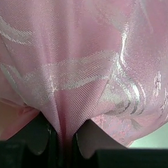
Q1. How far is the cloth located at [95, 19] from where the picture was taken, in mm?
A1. 128 millimeters

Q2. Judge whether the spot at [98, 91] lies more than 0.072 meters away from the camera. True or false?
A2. true

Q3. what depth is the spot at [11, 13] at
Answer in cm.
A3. 10.8 centimeters

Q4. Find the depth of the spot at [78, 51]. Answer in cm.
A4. 11.2 centimeters

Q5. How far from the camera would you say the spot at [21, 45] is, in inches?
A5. 4.2 inches

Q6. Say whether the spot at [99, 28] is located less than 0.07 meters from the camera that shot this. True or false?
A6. false

